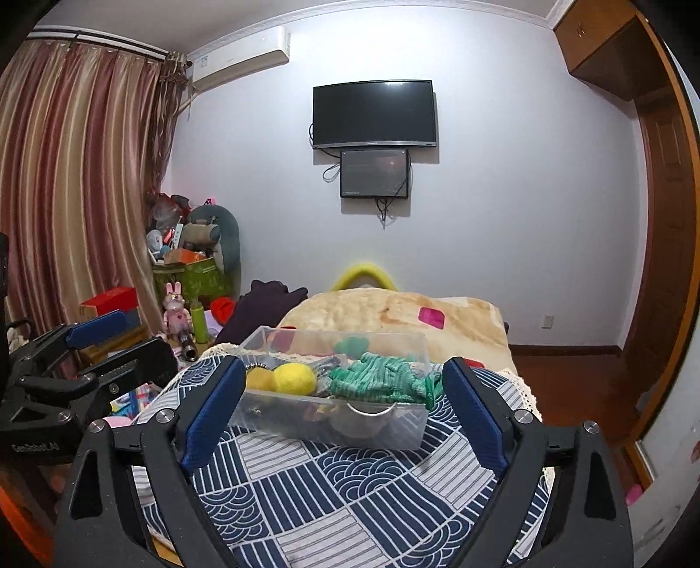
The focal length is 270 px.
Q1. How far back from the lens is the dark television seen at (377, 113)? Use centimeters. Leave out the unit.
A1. 129.9

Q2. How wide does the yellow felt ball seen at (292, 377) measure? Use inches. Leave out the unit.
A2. 1.8

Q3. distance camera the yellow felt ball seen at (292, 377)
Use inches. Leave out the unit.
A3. 10.6

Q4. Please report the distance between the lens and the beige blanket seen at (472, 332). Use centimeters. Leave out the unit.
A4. 75.0

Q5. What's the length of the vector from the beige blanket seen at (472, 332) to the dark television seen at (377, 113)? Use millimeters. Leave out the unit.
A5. 1277

